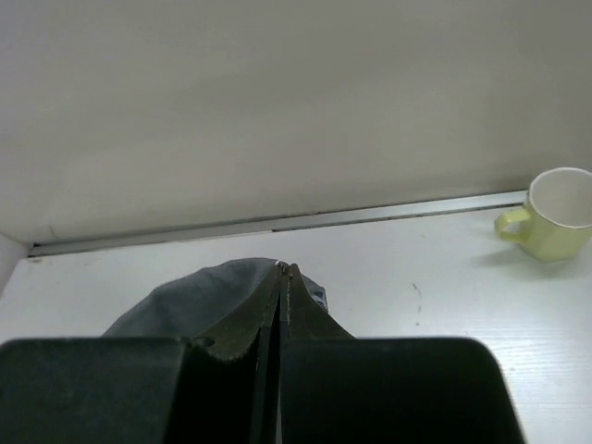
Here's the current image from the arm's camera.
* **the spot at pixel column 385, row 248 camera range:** 0.56 m
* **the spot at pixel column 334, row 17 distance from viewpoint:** 0.37 m
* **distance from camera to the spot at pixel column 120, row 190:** 0.63 m
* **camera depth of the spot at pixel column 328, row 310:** 0.54 m
